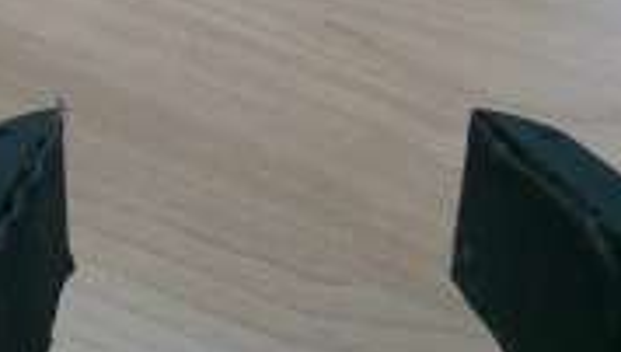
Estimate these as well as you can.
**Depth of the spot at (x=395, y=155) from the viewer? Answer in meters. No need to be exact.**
~0.23 m

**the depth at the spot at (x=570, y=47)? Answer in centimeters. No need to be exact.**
~27 cm

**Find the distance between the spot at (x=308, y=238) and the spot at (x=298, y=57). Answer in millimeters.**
~70 mm

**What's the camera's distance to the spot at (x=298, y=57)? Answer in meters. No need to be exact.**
~0.25 m

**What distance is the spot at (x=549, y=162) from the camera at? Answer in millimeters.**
~92 mm

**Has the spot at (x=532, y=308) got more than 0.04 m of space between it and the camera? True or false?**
true

